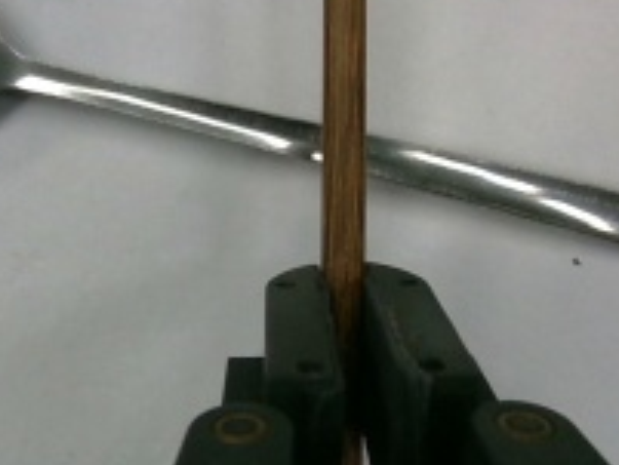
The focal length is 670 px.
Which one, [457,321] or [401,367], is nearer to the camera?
[401,367]

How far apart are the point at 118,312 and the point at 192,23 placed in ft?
0.183

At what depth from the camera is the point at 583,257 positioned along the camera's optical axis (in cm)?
13.1

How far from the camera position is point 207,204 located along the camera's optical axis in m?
0.125

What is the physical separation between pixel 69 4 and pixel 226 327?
0.219 feet

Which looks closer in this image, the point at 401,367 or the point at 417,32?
the point at 401,367

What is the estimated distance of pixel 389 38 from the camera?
12.9 centimetres

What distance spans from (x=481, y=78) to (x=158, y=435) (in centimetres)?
9.1

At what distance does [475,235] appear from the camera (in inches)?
5.08

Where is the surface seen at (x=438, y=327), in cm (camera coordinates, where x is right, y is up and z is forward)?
(1.6, -1.2, 8.2)

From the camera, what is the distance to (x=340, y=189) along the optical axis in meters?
0.087

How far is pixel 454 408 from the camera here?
2.82 inches

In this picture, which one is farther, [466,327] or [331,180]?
[466,327]

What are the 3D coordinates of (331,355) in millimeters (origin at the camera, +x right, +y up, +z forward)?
(2, -14, 77)

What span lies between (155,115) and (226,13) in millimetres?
23

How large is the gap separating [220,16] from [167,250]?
0.147 feet

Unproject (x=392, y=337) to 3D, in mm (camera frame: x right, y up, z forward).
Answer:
(10, -13, 80)

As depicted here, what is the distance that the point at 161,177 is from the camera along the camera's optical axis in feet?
0.409

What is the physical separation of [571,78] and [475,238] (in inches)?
1.42

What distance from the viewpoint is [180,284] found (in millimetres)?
124

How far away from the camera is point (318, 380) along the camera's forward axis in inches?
2.86
